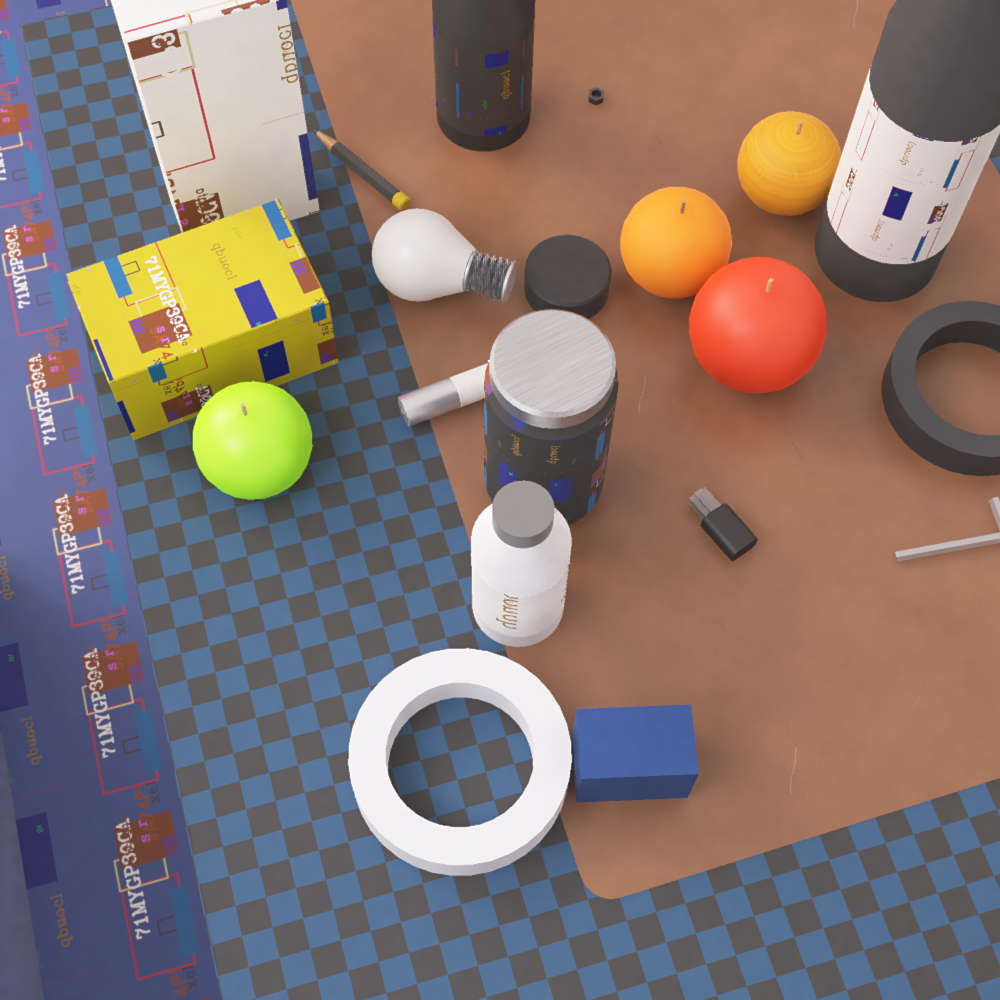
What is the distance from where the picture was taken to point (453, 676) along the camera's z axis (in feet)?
2.628

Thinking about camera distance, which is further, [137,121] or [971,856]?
[137,121]

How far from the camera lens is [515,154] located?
0.980 m

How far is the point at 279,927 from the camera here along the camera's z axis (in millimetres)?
768

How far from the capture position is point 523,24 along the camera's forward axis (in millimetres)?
894

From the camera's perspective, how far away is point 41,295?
1.789 m

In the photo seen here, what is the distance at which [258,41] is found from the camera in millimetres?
815

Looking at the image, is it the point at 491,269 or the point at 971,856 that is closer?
the point at 971,856

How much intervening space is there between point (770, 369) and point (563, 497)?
0.140m

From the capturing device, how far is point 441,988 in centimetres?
75.6

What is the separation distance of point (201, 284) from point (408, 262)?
0.389ft

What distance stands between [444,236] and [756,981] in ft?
1.448

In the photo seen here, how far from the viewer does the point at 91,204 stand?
960mm

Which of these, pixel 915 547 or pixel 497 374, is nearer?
pixel 497 374

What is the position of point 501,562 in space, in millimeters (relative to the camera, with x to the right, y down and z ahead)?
(1, 31, 753)

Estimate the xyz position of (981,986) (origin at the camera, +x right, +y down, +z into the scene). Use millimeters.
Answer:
(237, 239, 759)

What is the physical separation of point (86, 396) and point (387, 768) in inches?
41.27
